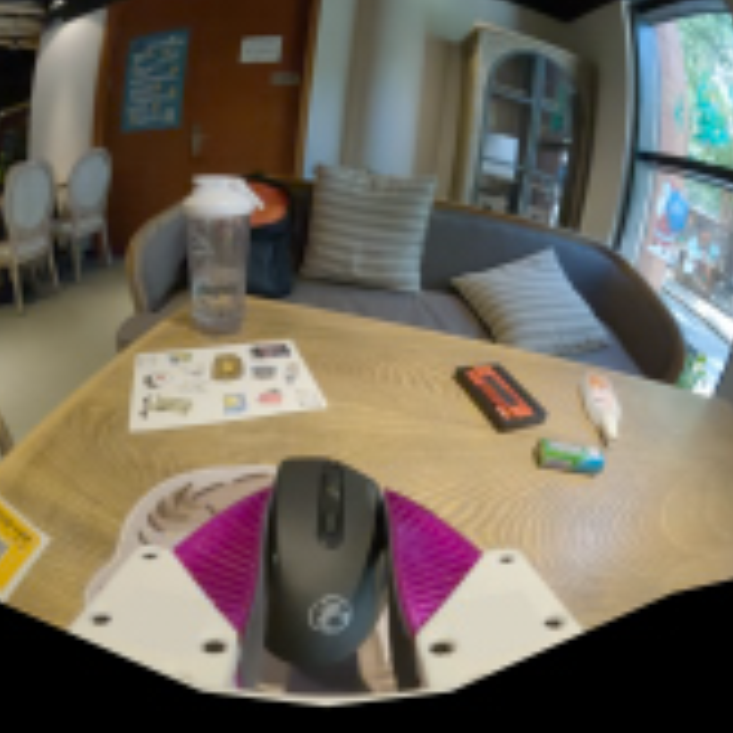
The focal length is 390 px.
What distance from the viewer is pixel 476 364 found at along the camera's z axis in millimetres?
576

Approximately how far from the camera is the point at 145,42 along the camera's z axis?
1.86 meters

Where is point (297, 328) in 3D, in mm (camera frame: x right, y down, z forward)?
(-105, -58, 588)

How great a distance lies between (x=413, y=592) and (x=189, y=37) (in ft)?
11.06

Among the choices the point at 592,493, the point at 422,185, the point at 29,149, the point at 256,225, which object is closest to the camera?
the point at 592,493

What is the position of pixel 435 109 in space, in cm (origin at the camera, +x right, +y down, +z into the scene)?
(51.1, -170.7, 218.7)

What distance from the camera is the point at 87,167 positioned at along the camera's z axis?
6.715 ft

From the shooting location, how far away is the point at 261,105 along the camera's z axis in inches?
90.26

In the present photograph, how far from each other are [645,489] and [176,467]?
53.4 centimetres

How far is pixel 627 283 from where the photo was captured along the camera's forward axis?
126.7 cm

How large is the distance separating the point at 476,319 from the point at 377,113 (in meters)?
1.75

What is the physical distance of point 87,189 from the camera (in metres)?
2.15

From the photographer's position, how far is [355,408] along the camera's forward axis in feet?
1.46

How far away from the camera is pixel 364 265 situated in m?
1.34

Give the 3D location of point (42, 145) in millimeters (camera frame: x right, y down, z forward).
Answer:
(-3021, -2106, 2235)

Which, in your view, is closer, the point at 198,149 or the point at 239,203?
the point at 239,203

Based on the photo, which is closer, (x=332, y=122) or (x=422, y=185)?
(x=422, y=185)

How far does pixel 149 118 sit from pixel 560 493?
3408 millimetres

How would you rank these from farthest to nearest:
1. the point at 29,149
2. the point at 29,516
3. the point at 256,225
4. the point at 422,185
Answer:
the point at 29,149
the point at 422,185
the point at 256,225
the point at 29,516

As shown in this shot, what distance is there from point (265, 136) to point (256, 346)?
2579 millimetres

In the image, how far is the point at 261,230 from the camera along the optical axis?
118.5 centimetres

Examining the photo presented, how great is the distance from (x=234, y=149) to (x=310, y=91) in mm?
735

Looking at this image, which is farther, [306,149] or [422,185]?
[306,149]
